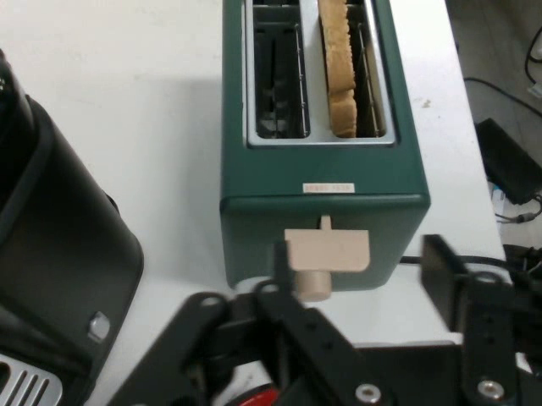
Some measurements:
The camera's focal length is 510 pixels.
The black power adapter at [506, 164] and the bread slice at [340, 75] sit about 95.7 cm from each other.
